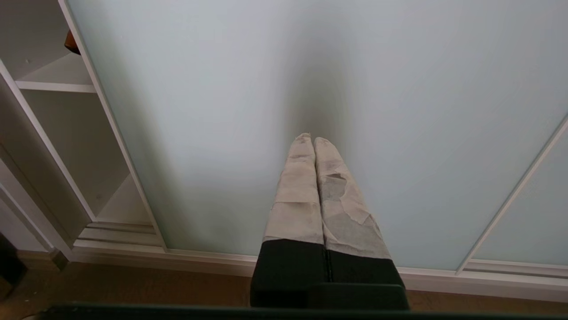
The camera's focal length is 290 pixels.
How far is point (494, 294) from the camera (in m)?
0.834
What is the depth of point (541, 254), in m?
0.729
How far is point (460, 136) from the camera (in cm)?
51.9
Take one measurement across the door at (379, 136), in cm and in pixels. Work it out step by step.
Actual size ≈ 79.9 cm
Endpoints: (123, 136), (550, 136)
Apparent size = 550 - 123 = 427 px
